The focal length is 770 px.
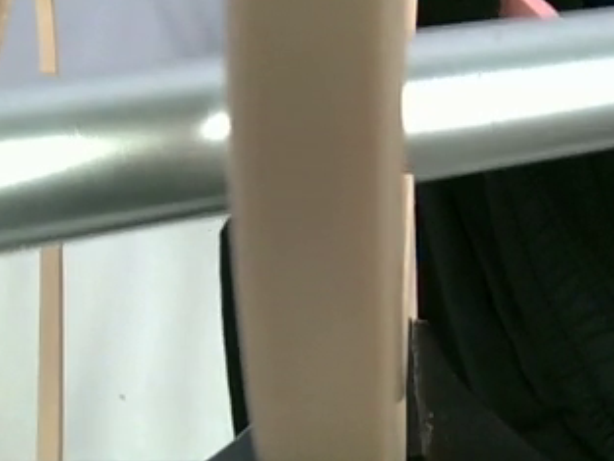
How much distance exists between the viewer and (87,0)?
1.726 feet

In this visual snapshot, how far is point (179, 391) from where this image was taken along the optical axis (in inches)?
23.93

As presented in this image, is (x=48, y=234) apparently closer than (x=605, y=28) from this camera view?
Yes

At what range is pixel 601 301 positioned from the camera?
26.0 centimetres

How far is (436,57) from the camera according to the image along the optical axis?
102mm

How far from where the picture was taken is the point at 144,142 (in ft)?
0.280

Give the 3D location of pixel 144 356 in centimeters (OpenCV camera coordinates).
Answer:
(-12.6, 9.9, 61.9)

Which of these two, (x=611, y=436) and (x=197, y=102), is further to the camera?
(x=611, y=436)

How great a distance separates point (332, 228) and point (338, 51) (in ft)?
0.039

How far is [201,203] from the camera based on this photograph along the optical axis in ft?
0.292

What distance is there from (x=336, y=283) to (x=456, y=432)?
4.0 cm

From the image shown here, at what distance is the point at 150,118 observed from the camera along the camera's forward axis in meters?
0.086

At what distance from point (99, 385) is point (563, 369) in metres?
0.432

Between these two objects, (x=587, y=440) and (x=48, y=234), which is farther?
(x=587, y=440)

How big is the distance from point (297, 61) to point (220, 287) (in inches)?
23.34

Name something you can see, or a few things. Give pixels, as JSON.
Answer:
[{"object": "beige hanger", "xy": [320, 152]}]

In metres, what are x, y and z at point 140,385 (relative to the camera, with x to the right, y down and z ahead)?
(-0.127, 0.120, 0.608)

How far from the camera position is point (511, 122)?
0.103 meters
